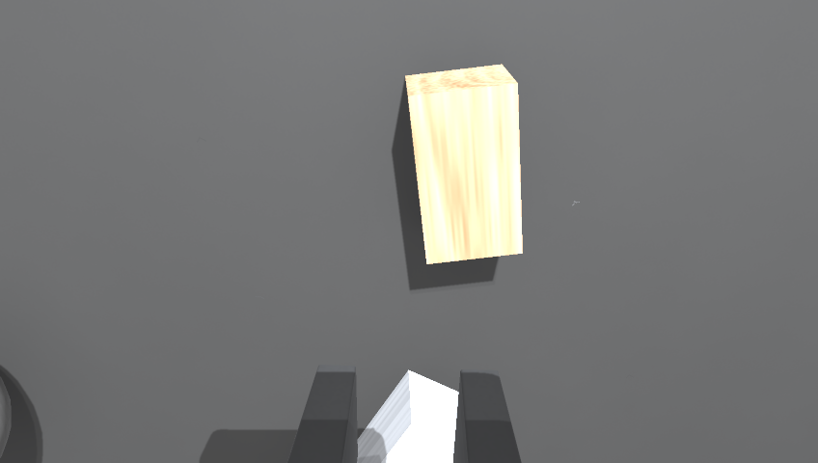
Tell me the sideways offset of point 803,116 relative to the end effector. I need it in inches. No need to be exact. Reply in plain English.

The side offset from the fingertips to point 803,116 works out to 5 in right.

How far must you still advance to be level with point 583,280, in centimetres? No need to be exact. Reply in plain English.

Measured along the approach axis, the fingertips are short of point 583,280 by 13 cm.

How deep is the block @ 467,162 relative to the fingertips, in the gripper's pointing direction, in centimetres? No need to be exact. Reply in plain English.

For the fingertips to be even with the block @ 467,162, the arm must advance 11 cm.

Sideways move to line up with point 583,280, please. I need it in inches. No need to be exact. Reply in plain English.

Lining my fingers up with point 583,280 takes a sideways move of 3 in right.

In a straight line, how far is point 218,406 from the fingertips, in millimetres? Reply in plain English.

Right now, point 218,406 is 194 mm from the gripper tips.

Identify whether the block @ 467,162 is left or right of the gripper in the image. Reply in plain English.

To center on the block @ 467,162, the arm must translate right.

